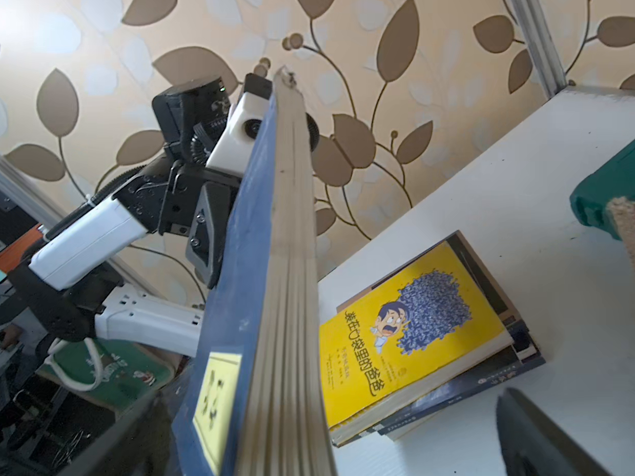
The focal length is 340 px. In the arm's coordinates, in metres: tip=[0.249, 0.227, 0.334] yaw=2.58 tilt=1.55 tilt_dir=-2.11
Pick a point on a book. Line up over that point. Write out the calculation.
Book: at (422, 326)
Spot straight below the gripper: (328, 412)
Offset right in the image ≈ -0.027 m (measured in the arm's xy plane; from this camera angle, the point appears right of the landing spot)
Offset up in the image ≈ 0.227 m
Image right, in the arm's axes = (cos(yaw), sin(yaw)) = (cos(2.58), sin(2.58)) = (-0.846, 0.533)
Image up, in the arm's axes = (-sin(yaw), cos(yaw)) = (-0.533, -0.846)
Move = offset right × image right + offset up × image up = -0.027 × (-0.846, 0.533) + 0.227 × (-0.533, -0.846) = (-0.098, -0.206) m
New position = tip + move = (0.249, 0.227) + (-0.098, -0.206) = (0.151, 0.021) m
Distance to move = √((-0.098)² + (-0.206)²) = 0.228 m
Already lined up (within 0.02 m)? 0.228 ≥ 0.02, so no
